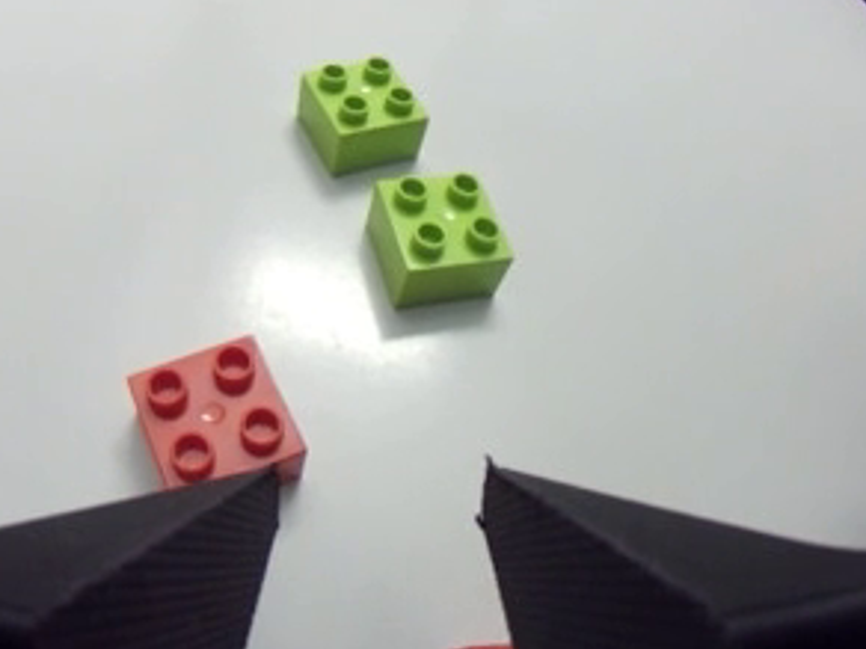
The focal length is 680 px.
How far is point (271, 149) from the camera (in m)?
0.211
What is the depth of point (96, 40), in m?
0.228
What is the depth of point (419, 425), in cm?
16.9
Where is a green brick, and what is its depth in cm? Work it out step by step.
Pixel: (443, 250)
Endpoints: (431, 179), (447, 299)
Apparent size = sqrt((447 - 431)^2 + (299 - 179)^2) = 121 px
Physical size: about 3.4 cm
Distance = focal length * physical size / apparent size = 680 * 3.4 / 121 = 19.1 cm
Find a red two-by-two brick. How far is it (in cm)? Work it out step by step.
Pixel: (212, 413)
Endpoints: (148, 449), (283, 402)
Apparent size = sqrt((283 - 148)^2 + (449 - 402)^2) = 143 px
Physical size: about 3.1 cm
Distance = focal length * physical size / apparent size = 680 * 3.1 / 143 = 14.7 cm
